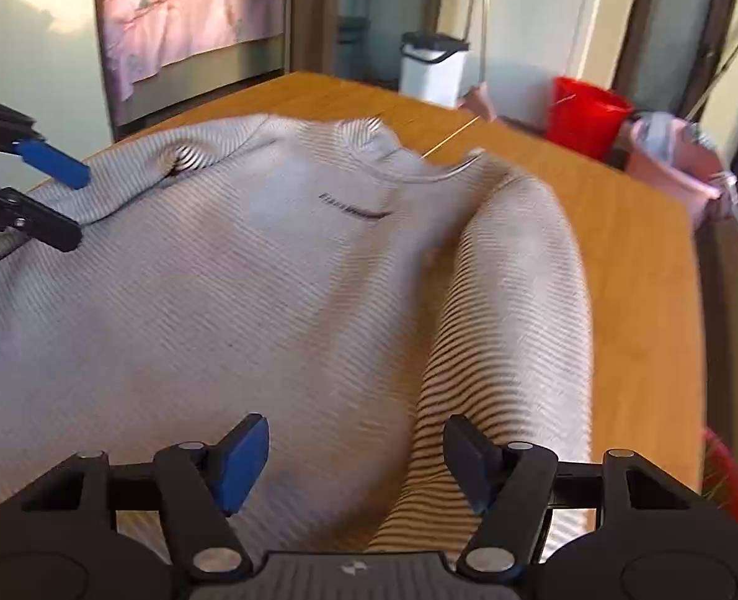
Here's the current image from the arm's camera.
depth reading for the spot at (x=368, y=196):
32.9cm
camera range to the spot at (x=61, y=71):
62.6cm
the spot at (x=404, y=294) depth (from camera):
25.7cm
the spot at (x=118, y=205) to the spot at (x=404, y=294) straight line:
21.2cm
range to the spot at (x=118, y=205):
29.1cm
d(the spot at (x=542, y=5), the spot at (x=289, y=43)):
112.9cm
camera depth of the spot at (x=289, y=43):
131.1cm
